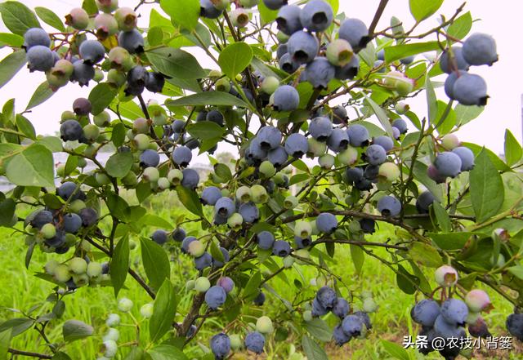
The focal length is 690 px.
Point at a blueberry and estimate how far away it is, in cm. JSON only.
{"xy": [470, 90], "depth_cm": 27.1}
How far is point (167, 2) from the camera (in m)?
0.317
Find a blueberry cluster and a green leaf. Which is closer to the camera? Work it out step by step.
Blueberry cluster: at (462, 66), depth ≈ 28.3 cm
Green leaf: at (208, 100), depth ≈ 32.6 cm
Depths: 28.3 < 32.6
Answer: blueberry cluster
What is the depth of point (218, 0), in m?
0.313
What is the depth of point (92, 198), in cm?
38.7
